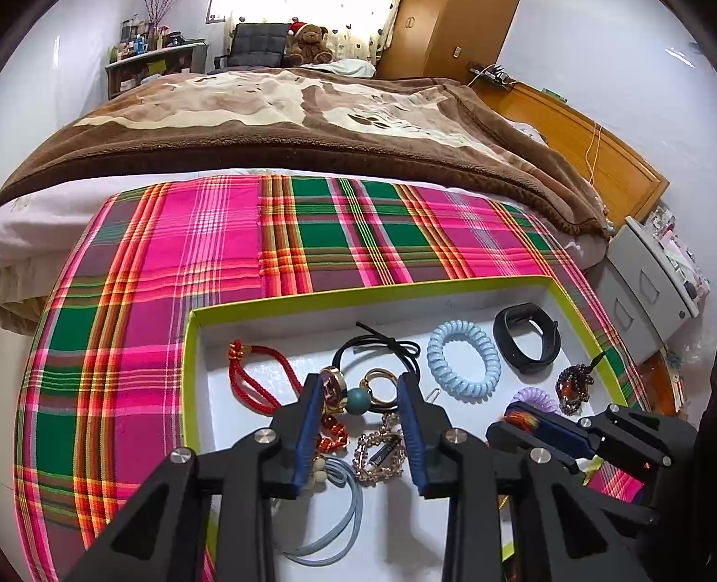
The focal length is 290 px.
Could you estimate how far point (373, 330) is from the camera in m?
0.162

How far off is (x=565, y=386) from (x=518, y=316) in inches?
2.72

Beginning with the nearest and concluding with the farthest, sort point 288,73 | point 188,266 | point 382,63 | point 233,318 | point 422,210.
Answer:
point 233,318 < point 188,266 < point 422,210 < point 288,73 < point 382,63

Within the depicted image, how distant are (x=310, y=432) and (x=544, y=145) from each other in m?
1.128

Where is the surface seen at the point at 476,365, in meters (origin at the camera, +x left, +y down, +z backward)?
(-0.077, 0.048, -0.173)

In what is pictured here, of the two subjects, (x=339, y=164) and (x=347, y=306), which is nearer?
(x=347, y=306)

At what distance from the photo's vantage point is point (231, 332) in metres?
0.135

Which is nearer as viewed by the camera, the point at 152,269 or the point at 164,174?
the point at 152,269

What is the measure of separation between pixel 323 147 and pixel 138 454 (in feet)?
1.387

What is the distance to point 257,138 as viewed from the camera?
1.167 feet

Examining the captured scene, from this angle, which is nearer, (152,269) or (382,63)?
(152,269)

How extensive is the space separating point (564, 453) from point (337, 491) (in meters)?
0.111

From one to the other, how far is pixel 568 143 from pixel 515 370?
150.4 centimetres

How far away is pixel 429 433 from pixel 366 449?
0.058 metres

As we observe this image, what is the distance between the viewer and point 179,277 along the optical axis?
0.168 meters

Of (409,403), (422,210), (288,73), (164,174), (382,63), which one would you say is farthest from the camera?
(382,63)

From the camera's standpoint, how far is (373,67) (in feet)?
5.908

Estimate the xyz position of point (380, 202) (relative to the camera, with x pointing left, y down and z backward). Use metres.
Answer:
(-0.022, -0.090, -0.279)

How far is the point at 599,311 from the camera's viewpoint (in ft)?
0.873

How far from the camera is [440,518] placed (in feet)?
0.346

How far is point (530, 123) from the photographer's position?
1204 millimetres

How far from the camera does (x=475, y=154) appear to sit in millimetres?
670

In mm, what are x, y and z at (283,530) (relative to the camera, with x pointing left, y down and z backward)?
(33, 104, -89)
